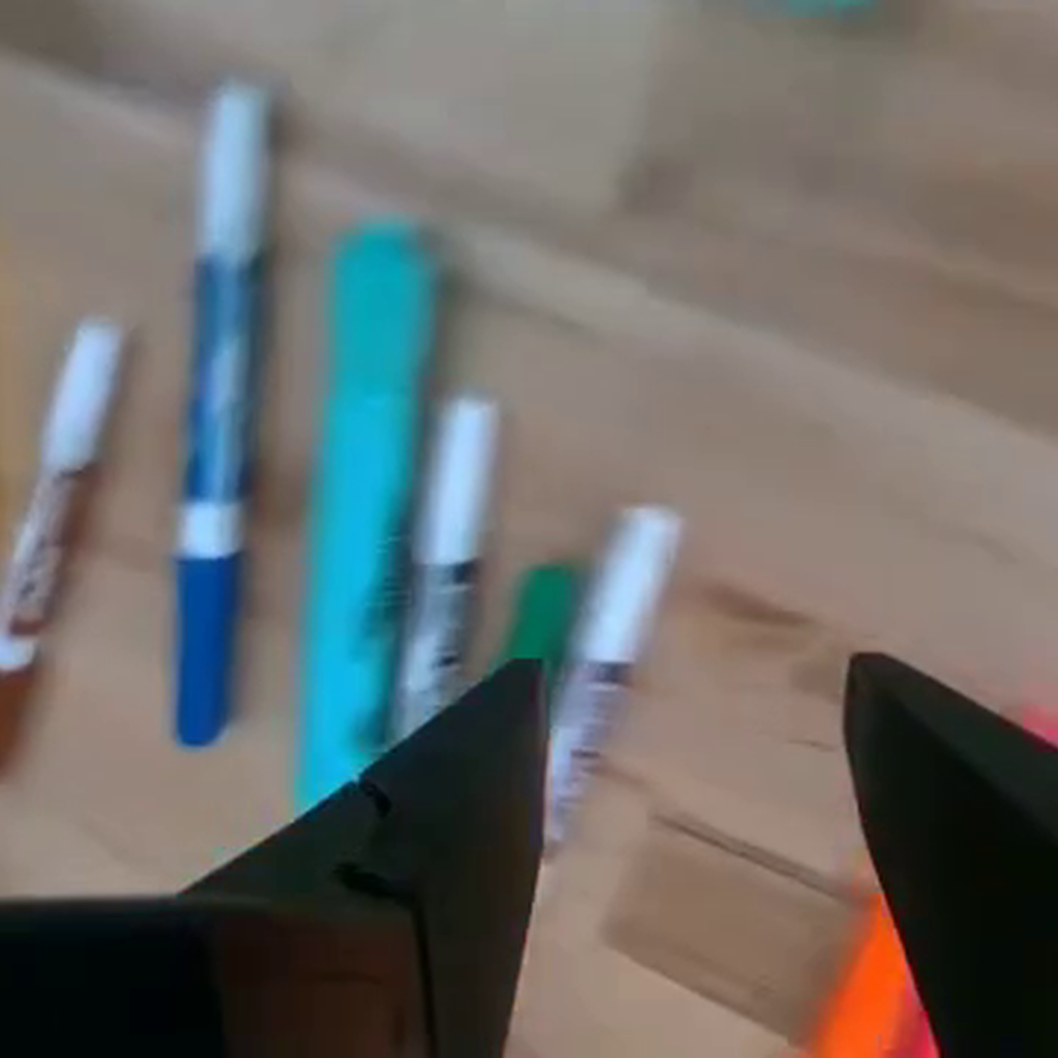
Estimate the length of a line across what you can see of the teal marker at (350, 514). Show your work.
Real size: about 1.7 cm
Edge pixels: (313, 511), (404, 520)
Apparent size = sqrt((404 - 313)^2 + (520 - 511)^2) = 91 px
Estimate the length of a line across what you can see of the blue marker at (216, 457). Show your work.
Real size: about 13.6 cm
Edge pixels: (198, 745), (241, 86)
Apparent size = sqrt((241 - 198)^2 + (745 - 86)^2) = 660 px
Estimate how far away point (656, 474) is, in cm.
16.9
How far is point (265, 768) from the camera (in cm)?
21.8
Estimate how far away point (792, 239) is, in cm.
15.1
